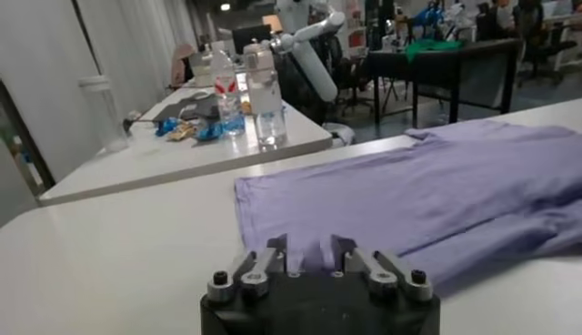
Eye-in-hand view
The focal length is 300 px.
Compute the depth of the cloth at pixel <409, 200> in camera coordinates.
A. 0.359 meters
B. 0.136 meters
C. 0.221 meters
A
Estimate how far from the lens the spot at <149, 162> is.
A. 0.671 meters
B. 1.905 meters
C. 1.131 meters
A
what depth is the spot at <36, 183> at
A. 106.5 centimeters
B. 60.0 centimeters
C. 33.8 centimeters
B
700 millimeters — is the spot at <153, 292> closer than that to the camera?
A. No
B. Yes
B
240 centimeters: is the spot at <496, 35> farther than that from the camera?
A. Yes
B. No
A
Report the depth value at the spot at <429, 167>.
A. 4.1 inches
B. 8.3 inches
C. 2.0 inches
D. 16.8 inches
D
